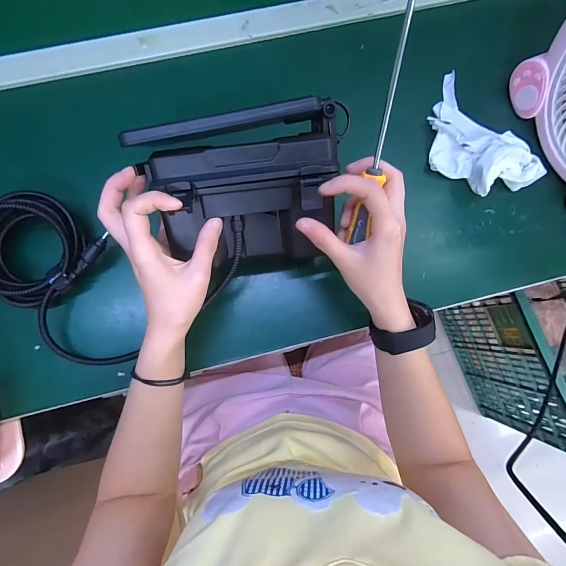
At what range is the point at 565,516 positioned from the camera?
3.377 ft

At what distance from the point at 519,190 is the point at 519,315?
17.65 inches

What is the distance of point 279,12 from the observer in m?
0.44

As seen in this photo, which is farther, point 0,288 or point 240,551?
point 0,288

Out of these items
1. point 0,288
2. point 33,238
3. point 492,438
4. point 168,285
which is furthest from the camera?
point 492,438

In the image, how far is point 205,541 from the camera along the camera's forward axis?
227mm

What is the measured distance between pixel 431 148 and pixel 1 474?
2.150 ft

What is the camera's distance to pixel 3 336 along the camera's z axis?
1.249 feet

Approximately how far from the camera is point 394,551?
0.698ft

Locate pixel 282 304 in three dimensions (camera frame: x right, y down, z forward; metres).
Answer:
(0.000, 0.026, 0.408)

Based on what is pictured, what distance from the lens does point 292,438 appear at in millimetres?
411

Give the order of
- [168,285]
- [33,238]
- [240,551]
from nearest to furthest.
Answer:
[240,551] < [168,285] < [33,238]

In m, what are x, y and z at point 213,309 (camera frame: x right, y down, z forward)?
(-0.085, 0.032, 0.402)

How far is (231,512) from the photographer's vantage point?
24.7 cm

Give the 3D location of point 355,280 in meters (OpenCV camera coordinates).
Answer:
(0.068, -0.002, 0.313)

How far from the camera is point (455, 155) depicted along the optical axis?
0.41 m

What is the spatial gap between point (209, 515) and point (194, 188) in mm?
262

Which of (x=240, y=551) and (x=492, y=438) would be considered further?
(x=492, y=438)

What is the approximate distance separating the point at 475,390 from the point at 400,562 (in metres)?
1.04

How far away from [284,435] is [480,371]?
84.2 cm

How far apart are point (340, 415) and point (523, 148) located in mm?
410

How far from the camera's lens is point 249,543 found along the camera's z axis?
0.22 metres

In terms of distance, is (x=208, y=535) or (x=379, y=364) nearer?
(x=208, y=535)
